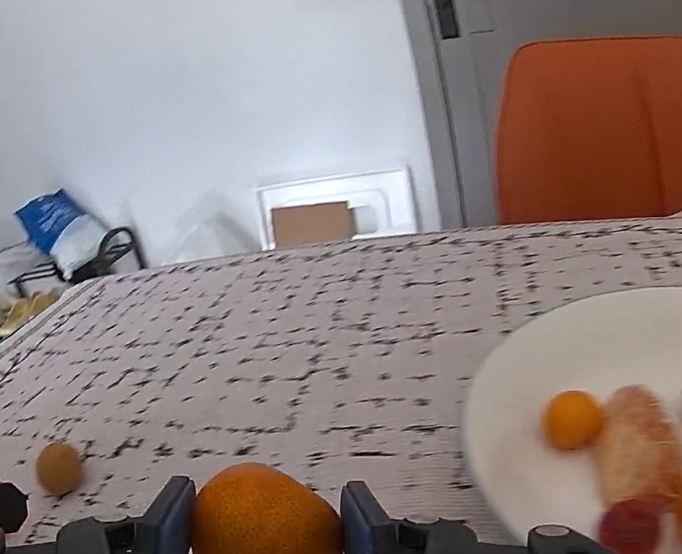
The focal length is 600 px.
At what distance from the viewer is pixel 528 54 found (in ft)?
2.331

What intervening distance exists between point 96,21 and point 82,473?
1.822m

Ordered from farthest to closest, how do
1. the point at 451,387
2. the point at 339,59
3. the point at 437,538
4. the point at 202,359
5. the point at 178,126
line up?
the point at 178,126 > the point at 339,59 > the point at 202,359 > the point at 451,387 > the point at 437,538

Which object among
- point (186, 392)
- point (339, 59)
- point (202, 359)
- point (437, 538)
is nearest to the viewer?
point (437, 538)

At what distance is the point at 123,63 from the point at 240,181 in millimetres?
549

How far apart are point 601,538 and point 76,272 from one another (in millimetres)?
1944

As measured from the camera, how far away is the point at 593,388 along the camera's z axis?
0.846ft

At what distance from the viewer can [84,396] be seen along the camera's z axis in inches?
14.15

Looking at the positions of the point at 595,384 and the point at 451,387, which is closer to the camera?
the point at 595,384

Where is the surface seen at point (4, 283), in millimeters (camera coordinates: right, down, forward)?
(-1190, -2, 1906)

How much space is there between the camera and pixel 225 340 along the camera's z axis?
40.1cm

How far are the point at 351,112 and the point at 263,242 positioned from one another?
18.86 inches

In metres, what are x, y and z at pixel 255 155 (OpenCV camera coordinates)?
(-0.255, -0.375, 1.807)

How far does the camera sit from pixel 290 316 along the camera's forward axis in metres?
0.417

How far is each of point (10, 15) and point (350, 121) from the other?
124.1 cm

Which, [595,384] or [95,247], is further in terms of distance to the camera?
[95,247]

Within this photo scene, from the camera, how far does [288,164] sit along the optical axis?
1800mm

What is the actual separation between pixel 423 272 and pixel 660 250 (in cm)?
18.3

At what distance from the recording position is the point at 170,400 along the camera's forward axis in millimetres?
332

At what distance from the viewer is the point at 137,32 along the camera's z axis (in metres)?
1.707

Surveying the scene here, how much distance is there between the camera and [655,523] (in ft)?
0.547

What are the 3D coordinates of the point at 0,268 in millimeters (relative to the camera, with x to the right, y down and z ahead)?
(-1192, -58, 1882)

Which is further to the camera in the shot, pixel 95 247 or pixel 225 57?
pixel 95 247
